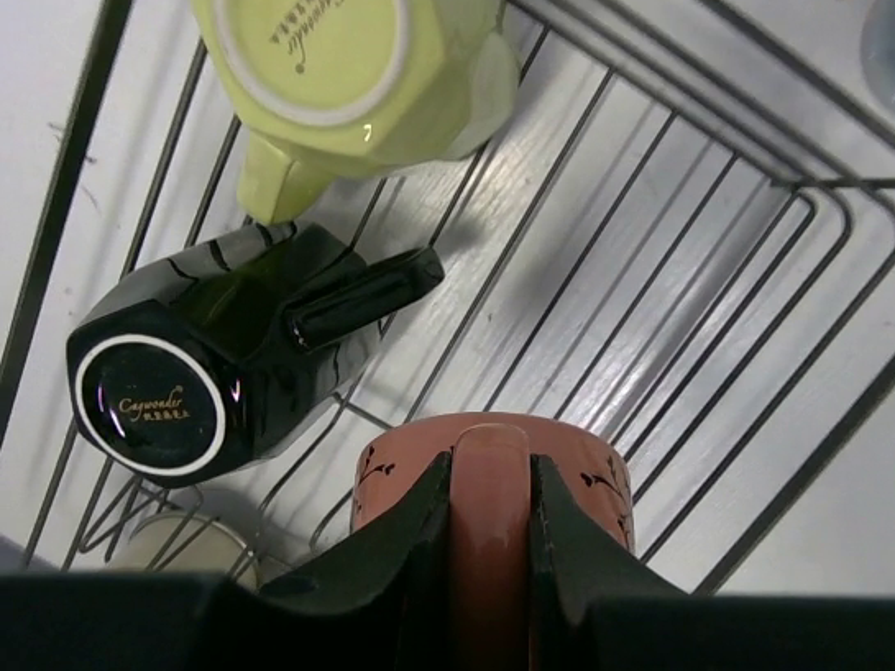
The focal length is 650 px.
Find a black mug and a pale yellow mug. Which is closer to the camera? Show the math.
Black mug: pixel (224, 343), depth ≈ 19.2 cm
Pale yellow mug: pixel (348, 82), depth ≈ 15.6 cm
Compare the depths: 15.6 < 19.2
Closer: pale yellow mug
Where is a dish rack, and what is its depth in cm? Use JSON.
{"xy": [692, 237], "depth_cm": 29.4}
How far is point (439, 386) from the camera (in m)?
0.332
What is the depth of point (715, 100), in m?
0.272
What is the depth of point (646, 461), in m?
0.339
